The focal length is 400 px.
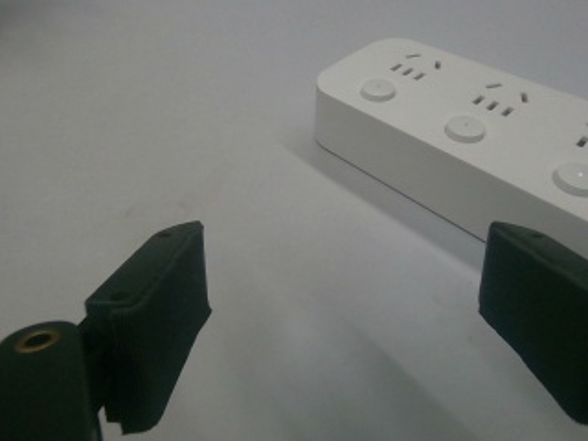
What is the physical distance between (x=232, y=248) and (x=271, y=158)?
0.055 m

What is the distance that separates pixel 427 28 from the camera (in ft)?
0.914

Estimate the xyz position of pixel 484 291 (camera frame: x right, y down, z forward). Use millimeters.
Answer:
(46, 17, 96)

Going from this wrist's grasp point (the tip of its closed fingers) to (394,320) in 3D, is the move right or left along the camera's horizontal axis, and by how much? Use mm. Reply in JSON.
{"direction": "right", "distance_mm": 24}

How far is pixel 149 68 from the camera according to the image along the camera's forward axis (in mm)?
258

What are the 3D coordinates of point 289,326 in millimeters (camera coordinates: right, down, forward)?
(-2, 36, 136)

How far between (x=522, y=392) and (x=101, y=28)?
0.347m

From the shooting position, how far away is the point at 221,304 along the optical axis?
142 mm

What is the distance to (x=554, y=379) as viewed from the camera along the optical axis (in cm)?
7.5

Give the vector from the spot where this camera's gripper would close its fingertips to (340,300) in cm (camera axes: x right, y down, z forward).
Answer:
(0.6, 2.2, 2.9)

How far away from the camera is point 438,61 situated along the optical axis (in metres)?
0.186

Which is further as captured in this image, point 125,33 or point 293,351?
point 125,33

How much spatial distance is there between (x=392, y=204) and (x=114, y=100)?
17.3 centimetres

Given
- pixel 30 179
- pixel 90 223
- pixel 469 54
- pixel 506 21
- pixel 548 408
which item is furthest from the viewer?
pixel 506 21

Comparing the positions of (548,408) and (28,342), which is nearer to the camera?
(28,342)

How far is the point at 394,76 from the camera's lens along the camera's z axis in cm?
18.0

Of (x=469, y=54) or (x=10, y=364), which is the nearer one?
(x=10, y=364)

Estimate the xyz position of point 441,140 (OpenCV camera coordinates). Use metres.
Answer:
(0.055, -0.030, 0.149)

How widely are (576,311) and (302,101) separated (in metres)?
0.182

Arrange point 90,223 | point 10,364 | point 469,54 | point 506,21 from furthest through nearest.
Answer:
point 506,21 > point 469,54 > point 90,223 > point 10,364

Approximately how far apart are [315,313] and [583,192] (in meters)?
0.096

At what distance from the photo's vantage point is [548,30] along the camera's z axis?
0.883ft

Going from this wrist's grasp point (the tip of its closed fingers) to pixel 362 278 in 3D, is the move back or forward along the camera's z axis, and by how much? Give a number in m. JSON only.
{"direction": "forward", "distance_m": 0.035}

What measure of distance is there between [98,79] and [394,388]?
24.5 centimetres

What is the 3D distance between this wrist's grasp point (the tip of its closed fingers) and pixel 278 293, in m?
0.041

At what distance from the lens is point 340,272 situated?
14.9 cm

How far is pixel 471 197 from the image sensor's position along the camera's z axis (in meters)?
0.146
